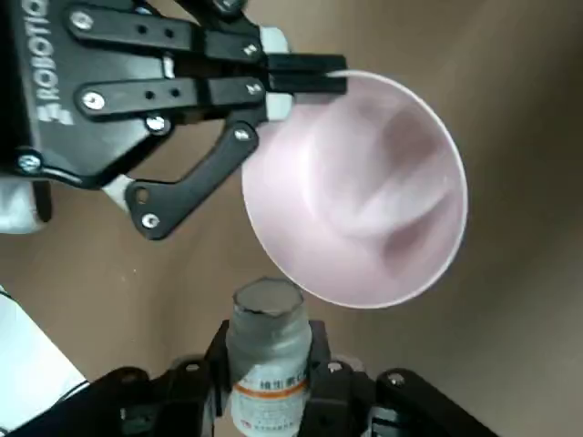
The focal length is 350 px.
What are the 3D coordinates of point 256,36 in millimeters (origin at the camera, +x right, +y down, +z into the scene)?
(-15, -77, 145)

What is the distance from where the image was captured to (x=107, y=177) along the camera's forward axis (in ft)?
0.415

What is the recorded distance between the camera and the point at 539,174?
0.314m

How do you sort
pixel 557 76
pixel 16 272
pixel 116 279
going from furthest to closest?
pixel 16 272, pixel 116 279, pixel 557 76

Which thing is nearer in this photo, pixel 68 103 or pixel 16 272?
pixel 68 103

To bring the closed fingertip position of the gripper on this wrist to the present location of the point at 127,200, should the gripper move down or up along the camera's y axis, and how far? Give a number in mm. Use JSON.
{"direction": "up", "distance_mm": 59}

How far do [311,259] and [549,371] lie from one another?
263 mm

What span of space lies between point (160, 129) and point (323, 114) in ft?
0.348

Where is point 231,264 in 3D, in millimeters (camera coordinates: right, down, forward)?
(-75, 50, 433)

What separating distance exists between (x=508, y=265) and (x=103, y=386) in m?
0.339

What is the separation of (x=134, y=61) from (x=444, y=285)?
1.060 feet

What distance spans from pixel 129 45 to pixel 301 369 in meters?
0.129

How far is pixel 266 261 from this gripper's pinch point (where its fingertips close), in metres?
0.261

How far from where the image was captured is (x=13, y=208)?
168 mm

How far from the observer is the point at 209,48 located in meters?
0.136

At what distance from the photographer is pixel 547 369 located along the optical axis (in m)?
0.315

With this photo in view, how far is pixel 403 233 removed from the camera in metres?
0.206

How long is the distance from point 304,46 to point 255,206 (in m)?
0.262

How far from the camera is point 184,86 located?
0.129 metres

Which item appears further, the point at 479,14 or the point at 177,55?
the point at 479,14

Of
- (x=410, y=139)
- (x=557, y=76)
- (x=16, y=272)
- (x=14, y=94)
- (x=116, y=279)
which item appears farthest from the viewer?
(x=16, y=272)

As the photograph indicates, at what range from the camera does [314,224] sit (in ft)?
0.751

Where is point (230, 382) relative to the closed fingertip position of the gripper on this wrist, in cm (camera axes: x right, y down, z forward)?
(-1.5, 0.8, -2.7)

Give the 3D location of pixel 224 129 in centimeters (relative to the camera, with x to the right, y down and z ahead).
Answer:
(-2.8, -3.8, 14.3)

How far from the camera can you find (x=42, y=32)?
0.374 feet

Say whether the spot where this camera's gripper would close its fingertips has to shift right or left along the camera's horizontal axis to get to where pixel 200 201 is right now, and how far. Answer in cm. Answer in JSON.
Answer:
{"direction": "left", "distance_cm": 2.8}
